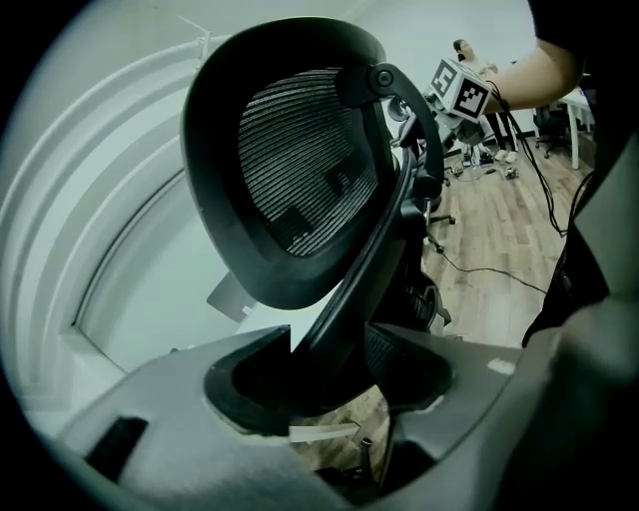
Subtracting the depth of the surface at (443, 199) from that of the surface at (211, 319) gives -57.6 centimeters.
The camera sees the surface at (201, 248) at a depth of 86.8 centimeters.
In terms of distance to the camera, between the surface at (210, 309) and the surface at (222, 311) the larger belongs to the surface at (210, 309).
